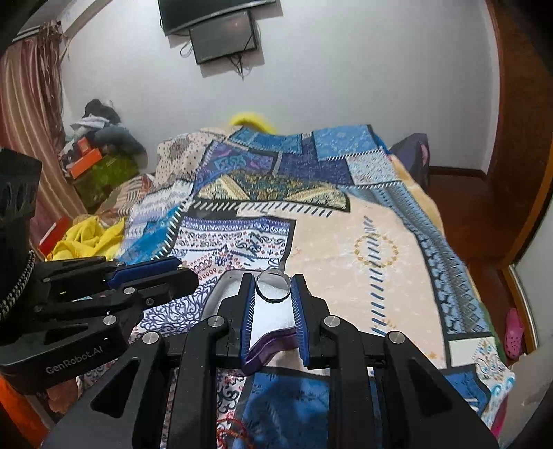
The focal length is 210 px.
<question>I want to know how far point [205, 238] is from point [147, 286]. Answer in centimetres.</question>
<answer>18.2 centimetres</answer>
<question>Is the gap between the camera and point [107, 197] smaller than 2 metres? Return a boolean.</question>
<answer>true</answer>
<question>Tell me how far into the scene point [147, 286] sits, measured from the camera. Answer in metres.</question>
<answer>0.109 metres</answer>
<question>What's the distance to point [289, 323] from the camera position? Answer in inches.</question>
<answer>6.2 inches</answer>
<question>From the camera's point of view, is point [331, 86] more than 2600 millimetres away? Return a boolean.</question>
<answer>false</answer>
